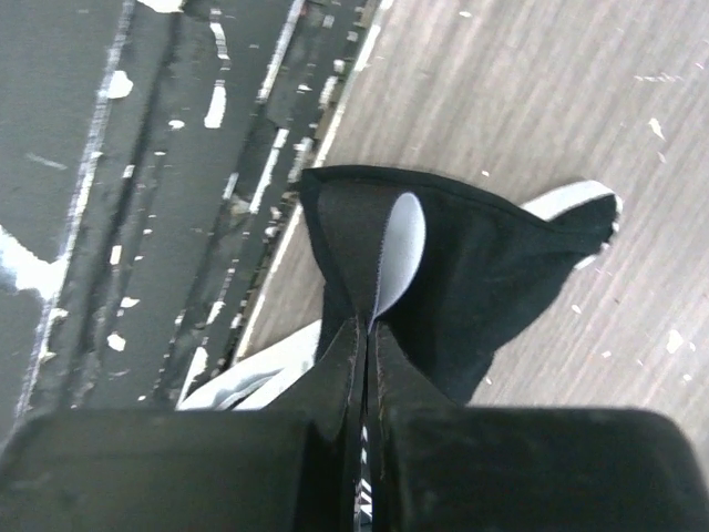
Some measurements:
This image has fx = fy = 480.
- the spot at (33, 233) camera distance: 15.0 cm.
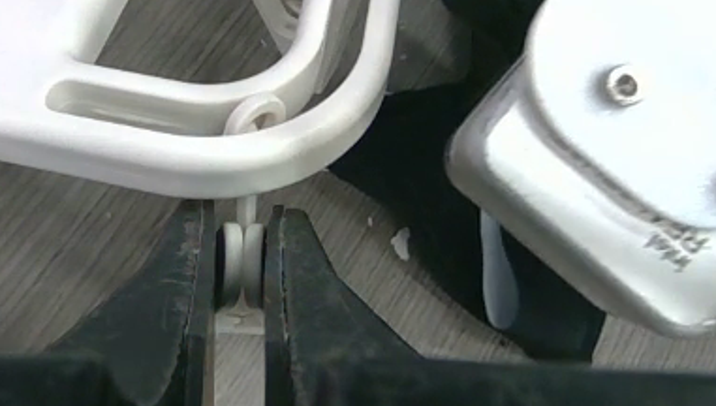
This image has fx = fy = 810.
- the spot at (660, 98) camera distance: 10.8 cm.
